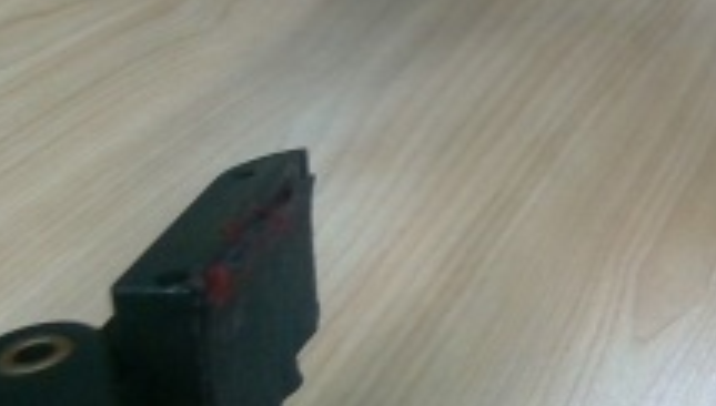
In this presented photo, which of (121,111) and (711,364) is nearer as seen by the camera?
(711,364)

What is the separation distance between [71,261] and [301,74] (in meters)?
0.09

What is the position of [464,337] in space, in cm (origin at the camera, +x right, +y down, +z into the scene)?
(3.2, 3.9, 21.0)

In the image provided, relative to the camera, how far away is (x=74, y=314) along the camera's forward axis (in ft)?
0.68

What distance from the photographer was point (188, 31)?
0.26 m

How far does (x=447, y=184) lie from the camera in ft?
0.78

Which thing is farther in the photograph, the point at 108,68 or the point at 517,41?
the point at 517,41

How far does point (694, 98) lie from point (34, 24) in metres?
0.24

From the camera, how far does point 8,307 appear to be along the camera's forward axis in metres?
0.20

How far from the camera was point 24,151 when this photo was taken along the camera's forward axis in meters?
0.23

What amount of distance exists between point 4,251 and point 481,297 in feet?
0.44

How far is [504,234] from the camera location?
0.752 feet

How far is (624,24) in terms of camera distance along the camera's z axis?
0.927ft

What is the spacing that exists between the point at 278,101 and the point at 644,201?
0.13 meters

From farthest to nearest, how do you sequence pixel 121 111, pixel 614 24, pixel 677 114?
pixel 614 24 > pixel 677 114 > pixel 121 111

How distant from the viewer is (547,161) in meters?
0.24

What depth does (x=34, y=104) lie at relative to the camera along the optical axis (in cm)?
23.8

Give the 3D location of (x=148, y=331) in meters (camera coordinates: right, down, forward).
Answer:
(-0.017, 0.011, 0.066)

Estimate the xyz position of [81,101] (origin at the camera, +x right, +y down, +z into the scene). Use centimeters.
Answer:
(-8.4, -3.2, 24.0)

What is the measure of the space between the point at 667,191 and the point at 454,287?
0.293 feet

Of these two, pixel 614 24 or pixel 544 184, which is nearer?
pixel 544 184

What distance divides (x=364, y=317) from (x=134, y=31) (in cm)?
12.7

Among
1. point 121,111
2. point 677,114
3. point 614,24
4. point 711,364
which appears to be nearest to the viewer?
point 711,364
